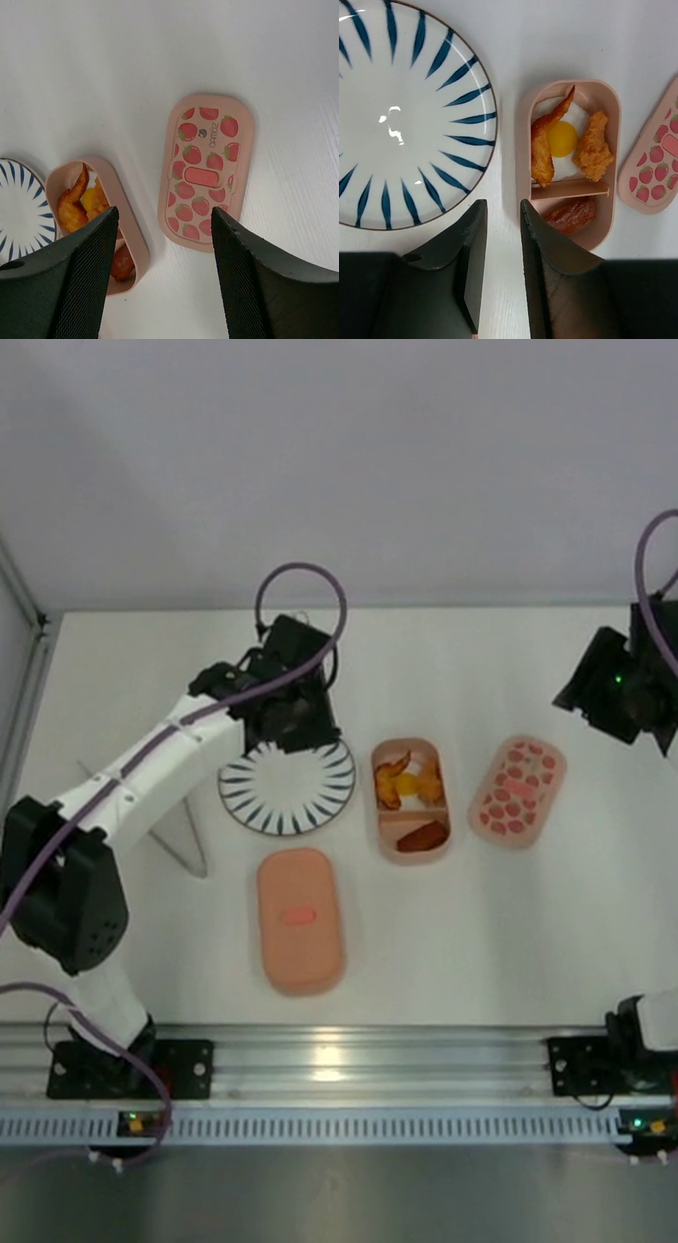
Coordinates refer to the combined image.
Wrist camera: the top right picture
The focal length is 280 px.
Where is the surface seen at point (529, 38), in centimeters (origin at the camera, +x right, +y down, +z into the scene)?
(2.1, -13.1, 27.5)

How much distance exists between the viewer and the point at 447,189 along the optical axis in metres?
0.28

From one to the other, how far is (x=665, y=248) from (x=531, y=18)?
366mm

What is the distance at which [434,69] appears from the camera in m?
0.25

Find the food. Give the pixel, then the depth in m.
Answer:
(563, 138), 0.295 m

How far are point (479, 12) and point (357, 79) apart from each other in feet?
0.41

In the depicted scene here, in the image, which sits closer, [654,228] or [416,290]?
[416,290]

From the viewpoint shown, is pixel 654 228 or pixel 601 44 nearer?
pixel 601 44

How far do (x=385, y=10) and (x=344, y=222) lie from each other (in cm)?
19.1

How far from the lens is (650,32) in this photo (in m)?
0.31

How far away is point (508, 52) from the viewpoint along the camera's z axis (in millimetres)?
272

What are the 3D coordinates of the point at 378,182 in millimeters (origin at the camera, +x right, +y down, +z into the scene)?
(-124, 13, 259)

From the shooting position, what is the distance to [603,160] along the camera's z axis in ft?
0.92

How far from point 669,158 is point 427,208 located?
0.31 metres

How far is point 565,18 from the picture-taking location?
28.1cm

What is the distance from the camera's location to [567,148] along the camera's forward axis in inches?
11.84

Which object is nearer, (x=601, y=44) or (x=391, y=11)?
(x=391, y=11)

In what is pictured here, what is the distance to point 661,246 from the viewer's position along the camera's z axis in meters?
0.41
